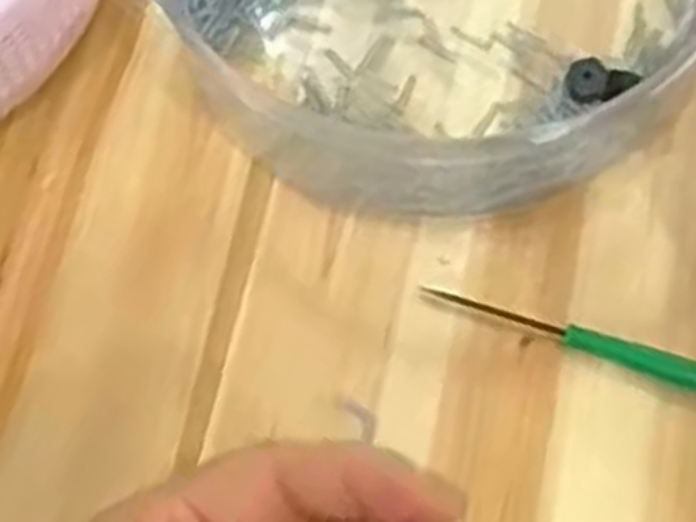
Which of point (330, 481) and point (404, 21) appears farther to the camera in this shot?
point (404, 21)

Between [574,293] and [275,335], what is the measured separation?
100 mm

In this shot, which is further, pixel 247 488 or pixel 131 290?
pixel 131 290

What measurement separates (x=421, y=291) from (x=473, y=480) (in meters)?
0.066

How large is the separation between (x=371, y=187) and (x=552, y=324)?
7.8 cm

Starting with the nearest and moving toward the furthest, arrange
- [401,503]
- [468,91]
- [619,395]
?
[401,503]
[619,395]
[468,91]

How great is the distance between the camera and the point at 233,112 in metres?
0.423

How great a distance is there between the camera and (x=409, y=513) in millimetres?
250

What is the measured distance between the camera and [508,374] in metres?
0.374

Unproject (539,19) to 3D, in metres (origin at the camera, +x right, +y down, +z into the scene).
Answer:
(0.069, -0.087, 0.425)

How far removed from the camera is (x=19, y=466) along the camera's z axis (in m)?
0.367

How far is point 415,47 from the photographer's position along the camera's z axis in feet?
1.377

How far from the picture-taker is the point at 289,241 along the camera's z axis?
0.398 m

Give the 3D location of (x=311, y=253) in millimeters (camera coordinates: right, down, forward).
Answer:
(-12, -2, 396)

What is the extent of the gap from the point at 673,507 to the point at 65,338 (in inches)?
8.03

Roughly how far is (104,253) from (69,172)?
0.119 ft

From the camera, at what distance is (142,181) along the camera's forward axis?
413 millimetres

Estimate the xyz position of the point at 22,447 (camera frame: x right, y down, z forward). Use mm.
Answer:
(-104, 60, 370)

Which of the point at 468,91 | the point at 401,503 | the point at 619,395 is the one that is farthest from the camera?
the point at 468,91

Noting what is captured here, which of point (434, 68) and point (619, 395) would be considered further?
point (434, 68)

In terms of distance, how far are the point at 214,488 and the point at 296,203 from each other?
15.7cm

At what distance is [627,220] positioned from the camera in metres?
0.392

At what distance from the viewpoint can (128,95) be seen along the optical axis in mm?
429
